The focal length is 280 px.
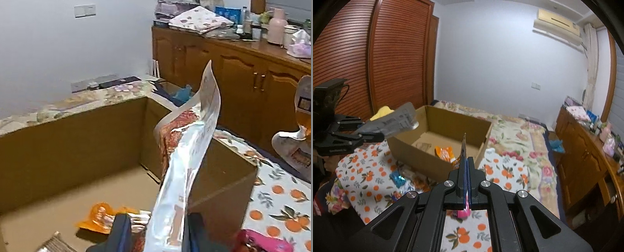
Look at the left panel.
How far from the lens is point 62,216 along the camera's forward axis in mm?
384

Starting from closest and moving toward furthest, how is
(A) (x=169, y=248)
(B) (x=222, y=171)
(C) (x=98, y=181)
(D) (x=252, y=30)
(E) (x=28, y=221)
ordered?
(A) (x=169, y=248) < (B) (x=222, y=171) < (E) (x=28, y=221) < (C) (x=98, y=181) < (D) (x=252, y=30)

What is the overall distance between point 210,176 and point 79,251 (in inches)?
7.78

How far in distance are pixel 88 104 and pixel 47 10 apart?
974 mm

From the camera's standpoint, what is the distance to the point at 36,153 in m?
0.38

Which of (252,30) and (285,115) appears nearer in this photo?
(285,115)

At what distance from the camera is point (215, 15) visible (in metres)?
1.96

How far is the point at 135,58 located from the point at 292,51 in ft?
4.56

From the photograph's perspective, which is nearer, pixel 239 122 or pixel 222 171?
pixel 222 171

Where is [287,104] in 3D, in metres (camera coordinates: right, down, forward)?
(0.724, -0.128, 1.413)

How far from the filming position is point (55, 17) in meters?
1.88

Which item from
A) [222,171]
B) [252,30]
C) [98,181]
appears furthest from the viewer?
[252,30]

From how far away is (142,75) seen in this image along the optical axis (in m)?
2.52

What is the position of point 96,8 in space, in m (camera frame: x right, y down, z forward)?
(-0.459, -0.931, 2.024)

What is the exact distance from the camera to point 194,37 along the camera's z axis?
75.79 inches

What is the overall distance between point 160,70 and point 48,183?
2122 mm

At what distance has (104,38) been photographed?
2175 millimetres

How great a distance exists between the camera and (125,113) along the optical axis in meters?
0.45

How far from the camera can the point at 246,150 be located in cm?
53.3

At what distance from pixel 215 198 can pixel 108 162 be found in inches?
9.81

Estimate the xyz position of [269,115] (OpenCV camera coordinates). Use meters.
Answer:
(0.669, -0.070, 1.549)

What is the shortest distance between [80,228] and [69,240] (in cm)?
2.6

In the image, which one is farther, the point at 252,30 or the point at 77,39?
the point at 77,39
